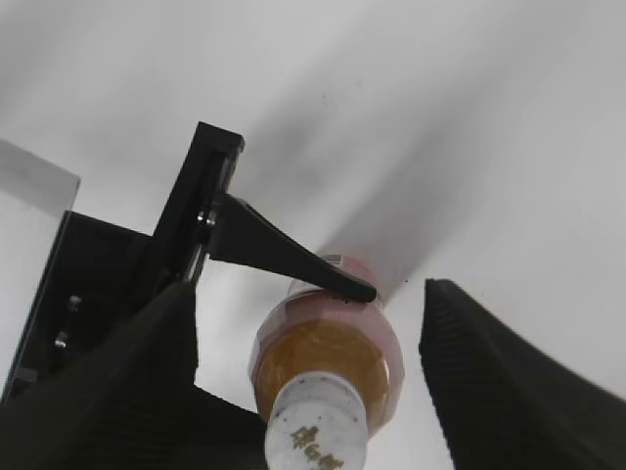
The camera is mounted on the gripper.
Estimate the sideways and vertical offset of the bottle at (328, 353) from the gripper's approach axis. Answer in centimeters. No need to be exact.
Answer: right: 1 centimeter, then down: 5 centimeters
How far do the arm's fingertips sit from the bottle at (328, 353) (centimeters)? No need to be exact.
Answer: 7 centimeters
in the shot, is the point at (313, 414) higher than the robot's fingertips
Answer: no
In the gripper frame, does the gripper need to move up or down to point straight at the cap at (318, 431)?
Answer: down
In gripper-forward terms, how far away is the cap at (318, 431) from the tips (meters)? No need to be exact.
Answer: 0.01 meters
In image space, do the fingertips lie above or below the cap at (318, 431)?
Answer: above
